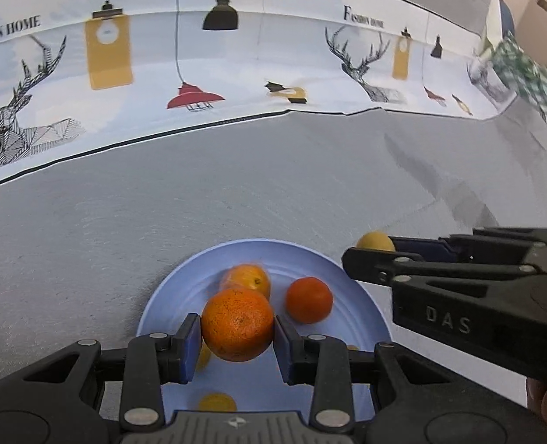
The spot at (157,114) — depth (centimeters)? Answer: ~36.8 cm
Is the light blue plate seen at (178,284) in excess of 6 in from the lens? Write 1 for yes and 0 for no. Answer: 1
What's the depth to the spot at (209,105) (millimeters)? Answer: ~404 mm
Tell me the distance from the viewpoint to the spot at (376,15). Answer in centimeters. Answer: ~53.9 cm
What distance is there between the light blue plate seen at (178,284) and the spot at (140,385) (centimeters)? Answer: ~16.7 cm
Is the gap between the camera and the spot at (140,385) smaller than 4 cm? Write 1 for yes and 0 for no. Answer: 0
